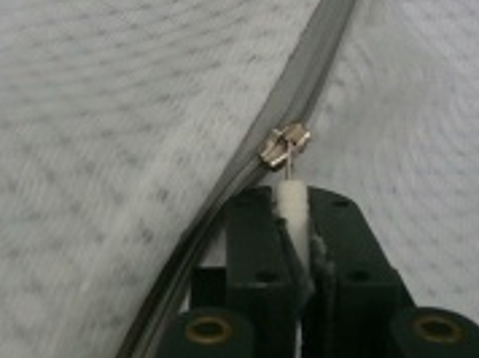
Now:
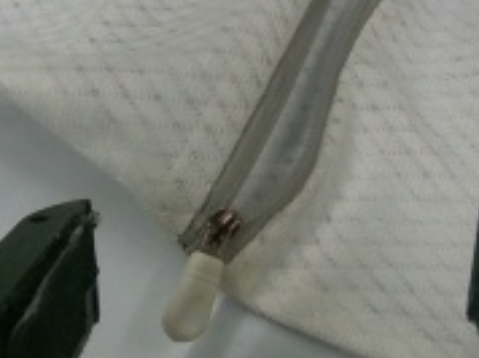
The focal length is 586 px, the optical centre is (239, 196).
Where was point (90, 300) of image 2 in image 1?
on the gripper
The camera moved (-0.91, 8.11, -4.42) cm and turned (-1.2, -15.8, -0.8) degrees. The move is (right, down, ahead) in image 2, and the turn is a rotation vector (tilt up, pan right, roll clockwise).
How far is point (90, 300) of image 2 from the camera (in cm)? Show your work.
Match in image 1: it moves with the camera, so can't triangulate
Depth by eye: about 9.9 cm
